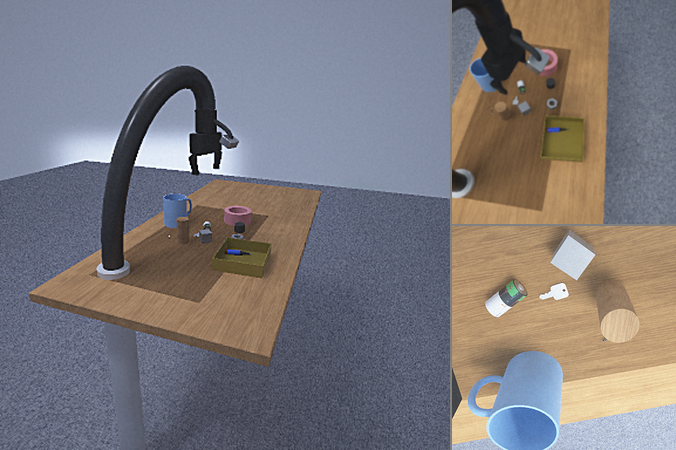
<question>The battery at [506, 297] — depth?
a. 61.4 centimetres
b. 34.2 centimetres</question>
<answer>b. 34.2 centimetres</answer>
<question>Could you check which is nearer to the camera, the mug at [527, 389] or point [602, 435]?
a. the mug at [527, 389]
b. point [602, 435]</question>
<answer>a. the mug at [527, 389]</answer>
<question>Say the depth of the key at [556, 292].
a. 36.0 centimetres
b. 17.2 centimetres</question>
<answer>a. 36.0 centimetres</answer>
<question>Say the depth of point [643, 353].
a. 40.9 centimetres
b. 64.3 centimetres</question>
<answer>a. 40.9 centimetres</answer>
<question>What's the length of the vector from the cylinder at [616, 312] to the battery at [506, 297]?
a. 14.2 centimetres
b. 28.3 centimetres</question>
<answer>a. 14.2 centimetres</answer>
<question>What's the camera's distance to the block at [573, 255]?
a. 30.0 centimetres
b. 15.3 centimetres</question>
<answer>a. 30.0 centimetres</answer>
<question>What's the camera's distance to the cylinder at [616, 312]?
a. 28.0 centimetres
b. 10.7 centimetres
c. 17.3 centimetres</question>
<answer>a. 28.0 centimetres</answer>
